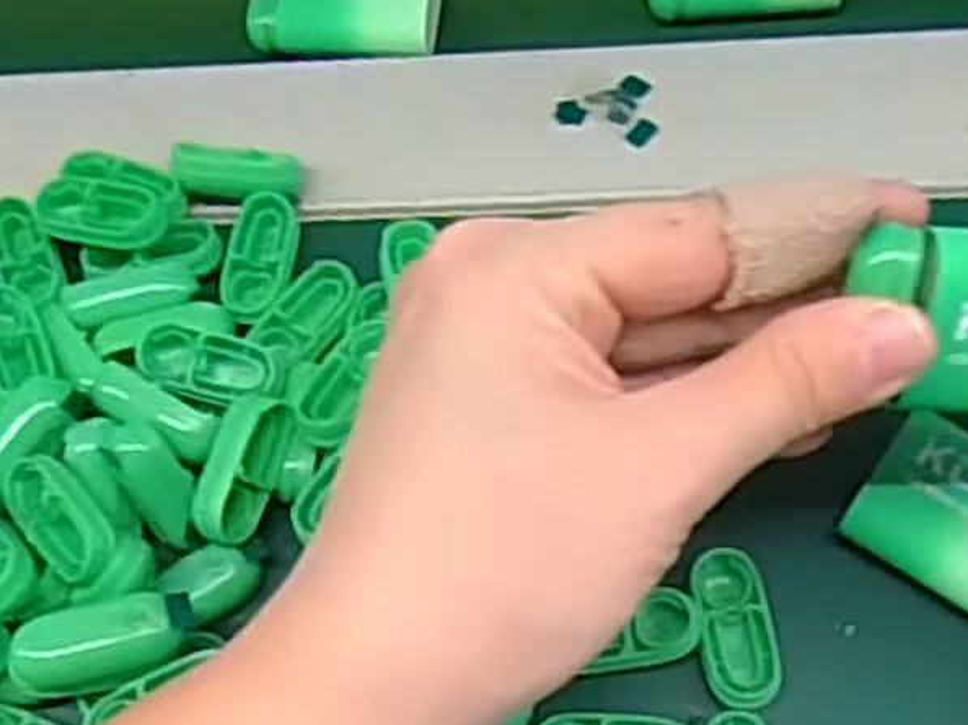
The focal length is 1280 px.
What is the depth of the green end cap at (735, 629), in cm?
27.0
